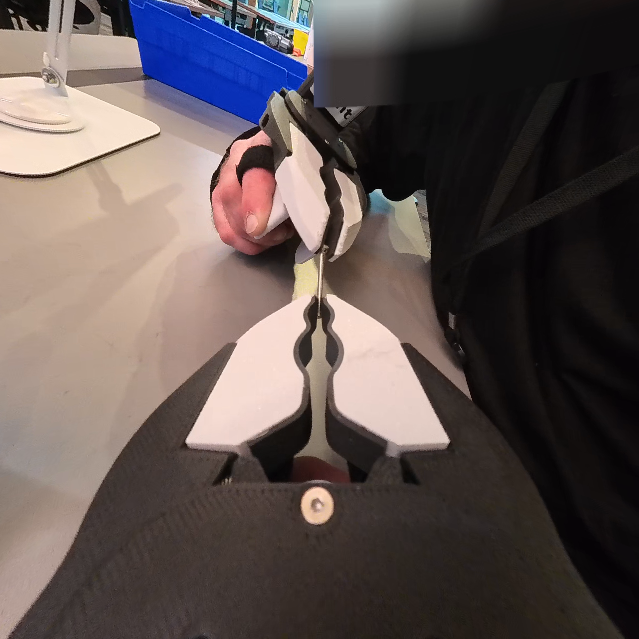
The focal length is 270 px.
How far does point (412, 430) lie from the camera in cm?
6.6

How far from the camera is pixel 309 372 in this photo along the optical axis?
0.206m

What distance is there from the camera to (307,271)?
0.942 ft

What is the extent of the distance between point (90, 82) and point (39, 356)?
0.503 meters

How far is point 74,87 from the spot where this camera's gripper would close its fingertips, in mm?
536

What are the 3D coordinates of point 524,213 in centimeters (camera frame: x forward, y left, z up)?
(19.7, -15.1, 7.8)

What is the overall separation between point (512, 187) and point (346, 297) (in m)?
0.166

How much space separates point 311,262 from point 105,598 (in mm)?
286

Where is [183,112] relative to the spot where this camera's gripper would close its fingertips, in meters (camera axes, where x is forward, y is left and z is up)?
(0.315, 0.232, 0.342)

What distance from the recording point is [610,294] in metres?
0.175

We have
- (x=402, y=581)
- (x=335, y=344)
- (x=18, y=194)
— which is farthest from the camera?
(x=18, y=194)

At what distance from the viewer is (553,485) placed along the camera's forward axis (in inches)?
8.68

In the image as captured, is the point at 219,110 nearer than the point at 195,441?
No

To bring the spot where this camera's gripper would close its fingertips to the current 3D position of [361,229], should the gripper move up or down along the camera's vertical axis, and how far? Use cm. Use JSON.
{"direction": "up", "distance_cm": 12.3}

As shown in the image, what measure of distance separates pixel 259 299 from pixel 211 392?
16.9 centimetres

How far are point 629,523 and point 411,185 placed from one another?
424mm

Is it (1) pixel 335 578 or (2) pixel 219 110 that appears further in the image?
(2) pixel 219 110

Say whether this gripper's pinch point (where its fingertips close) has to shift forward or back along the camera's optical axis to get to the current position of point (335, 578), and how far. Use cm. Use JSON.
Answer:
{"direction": "back", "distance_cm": 10.2}

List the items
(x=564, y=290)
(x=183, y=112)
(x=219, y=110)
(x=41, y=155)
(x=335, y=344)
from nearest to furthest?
(x=335, y=344) < (x=564, y=290) < (x=41, y=155) < (x=183, y=112) < (x=219, y=110)

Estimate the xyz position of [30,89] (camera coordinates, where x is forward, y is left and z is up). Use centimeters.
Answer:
(32.6, 35.2, 28.0)

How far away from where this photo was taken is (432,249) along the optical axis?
13.42 inches

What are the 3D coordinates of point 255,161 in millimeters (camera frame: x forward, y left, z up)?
(169, 40, 100)

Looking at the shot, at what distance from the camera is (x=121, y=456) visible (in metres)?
0.060

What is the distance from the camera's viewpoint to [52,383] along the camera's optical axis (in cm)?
14.6

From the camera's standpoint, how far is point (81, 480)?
125 millimetres

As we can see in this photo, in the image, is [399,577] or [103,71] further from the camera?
[103,71]

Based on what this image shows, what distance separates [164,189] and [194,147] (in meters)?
0.141
